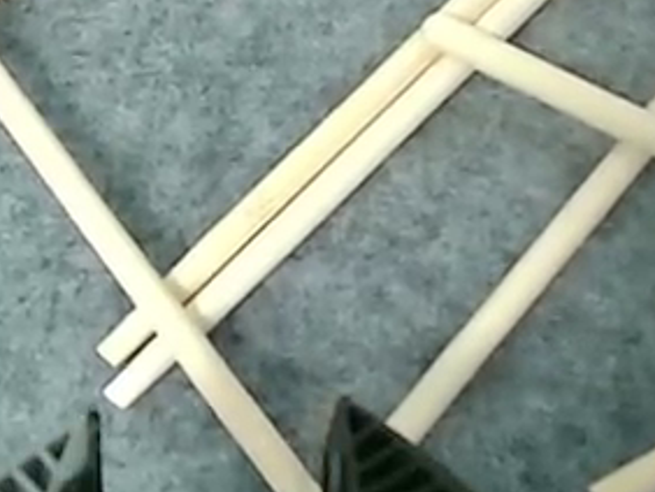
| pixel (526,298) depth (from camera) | 16.6 cm. |
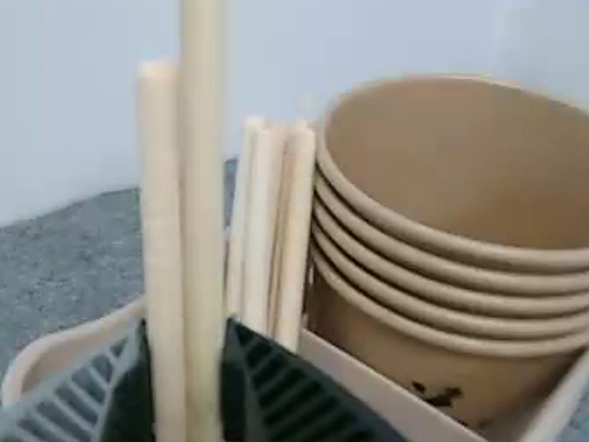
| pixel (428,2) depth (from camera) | 55.8 cm. |
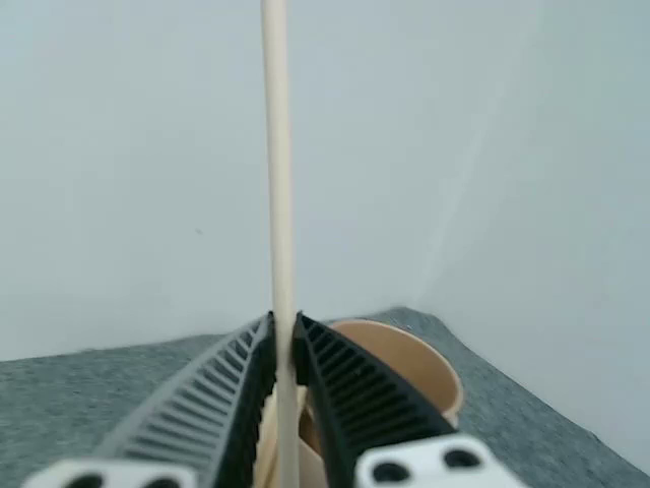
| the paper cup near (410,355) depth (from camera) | 27.1 cm. |
